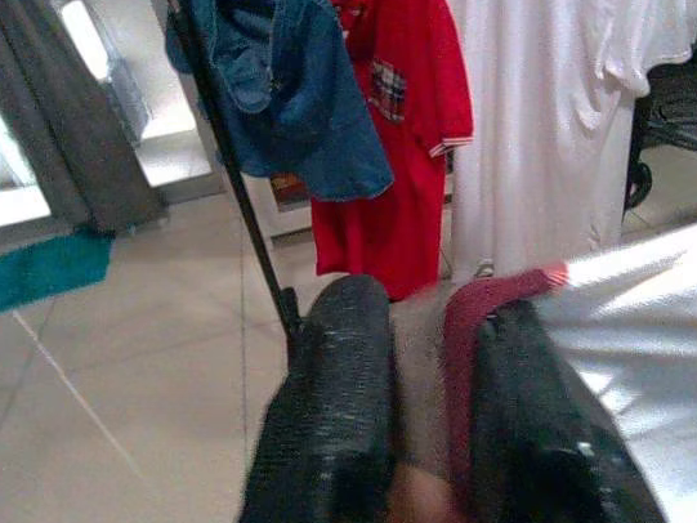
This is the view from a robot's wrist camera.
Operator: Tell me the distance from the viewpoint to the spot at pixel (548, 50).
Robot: 32.9 in.
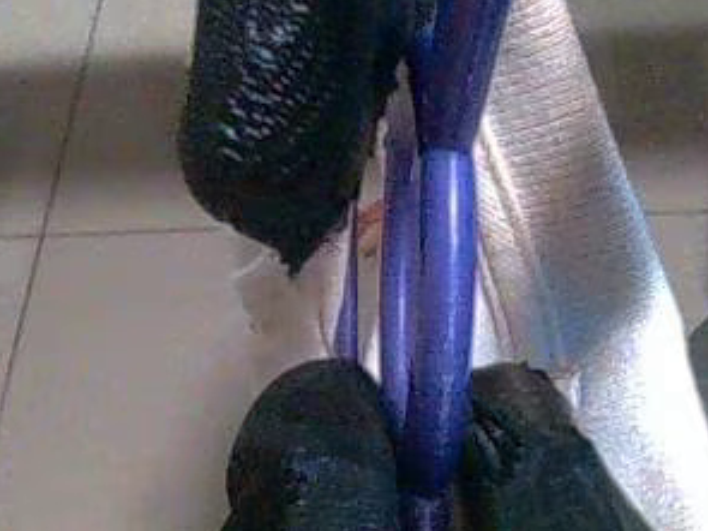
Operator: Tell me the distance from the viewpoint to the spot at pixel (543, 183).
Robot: 5.1 in.
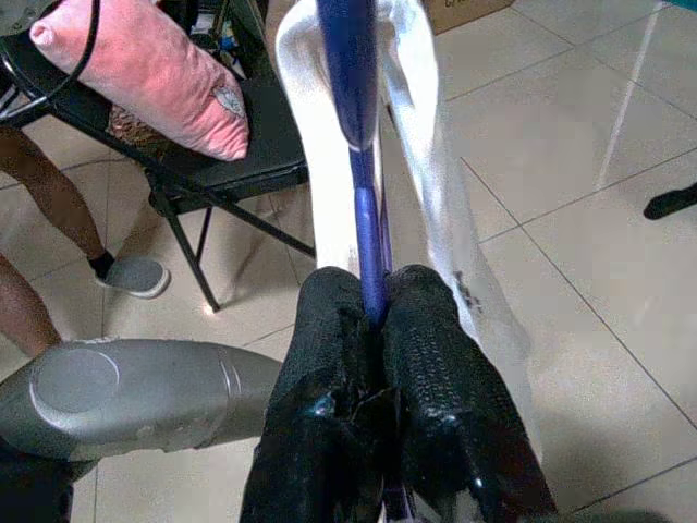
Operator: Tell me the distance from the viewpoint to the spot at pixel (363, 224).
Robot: 3.1 in.
